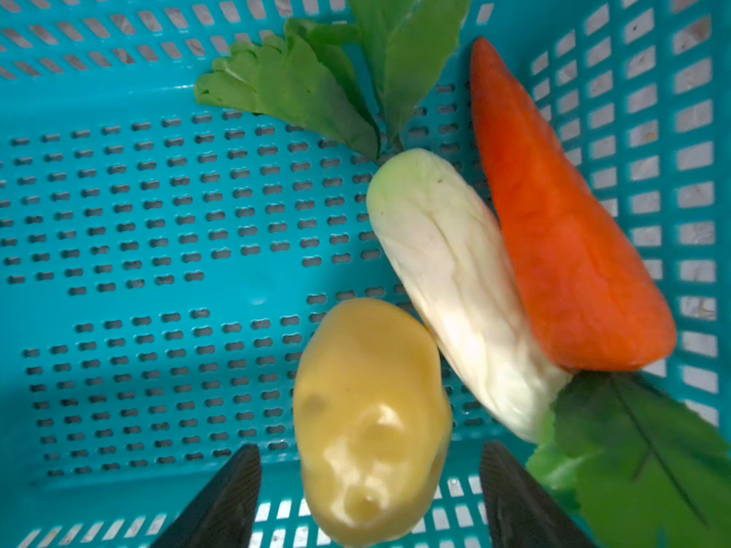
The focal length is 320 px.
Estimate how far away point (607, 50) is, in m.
0.123
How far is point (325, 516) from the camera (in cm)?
11.4
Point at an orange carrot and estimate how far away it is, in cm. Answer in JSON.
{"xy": [602, 322], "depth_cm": 10.3}
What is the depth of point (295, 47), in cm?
13.3
